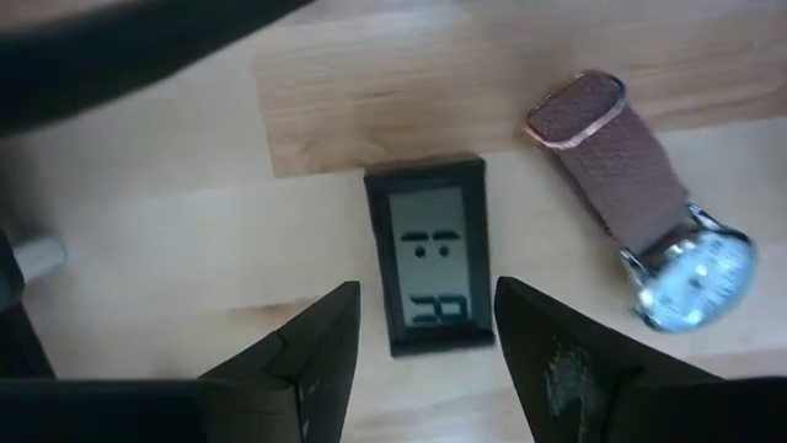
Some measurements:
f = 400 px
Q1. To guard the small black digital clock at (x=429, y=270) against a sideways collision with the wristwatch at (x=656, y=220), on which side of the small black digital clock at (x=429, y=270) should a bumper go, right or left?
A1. right

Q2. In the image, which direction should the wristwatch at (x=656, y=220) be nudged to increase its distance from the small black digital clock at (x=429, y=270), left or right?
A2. right

